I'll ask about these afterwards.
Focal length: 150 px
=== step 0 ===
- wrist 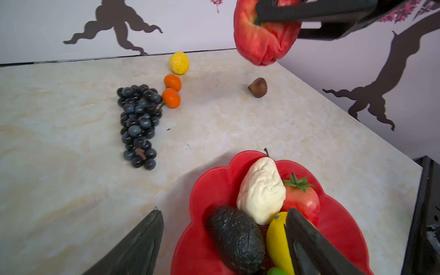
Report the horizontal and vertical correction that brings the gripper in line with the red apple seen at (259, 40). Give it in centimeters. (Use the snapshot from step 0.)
right by 3.5, then up by 9.4
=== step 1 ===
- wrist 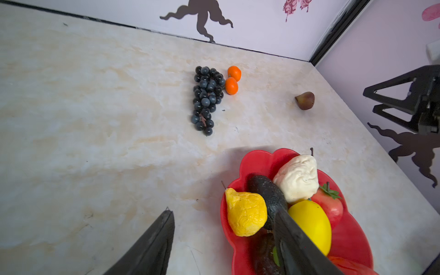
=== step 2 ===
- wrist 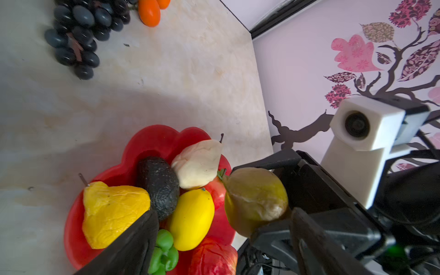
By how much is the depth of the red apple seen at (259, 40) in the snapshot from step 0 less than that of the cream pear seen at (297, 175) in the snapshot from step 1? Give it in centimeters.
11.7
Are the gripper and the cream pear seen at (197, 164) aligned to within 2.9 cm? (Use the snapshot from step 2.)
No.
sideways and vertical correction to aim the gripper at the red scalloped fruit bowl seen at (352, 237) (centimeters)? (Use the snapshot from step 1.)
right by 22.6, then down by 18.6
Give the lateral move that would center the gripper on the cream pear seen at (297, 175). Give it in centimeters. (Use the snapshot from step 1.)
right by 12.7
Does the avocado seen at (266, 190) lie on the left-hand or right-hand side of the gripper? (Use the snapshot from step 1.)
right
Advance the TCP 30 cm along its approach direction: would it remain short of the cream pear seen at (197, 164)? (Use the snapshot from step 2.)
No.
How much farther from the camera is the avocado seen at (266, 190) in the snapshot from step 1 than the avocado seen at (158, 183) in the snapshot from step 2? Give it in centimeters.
5.2
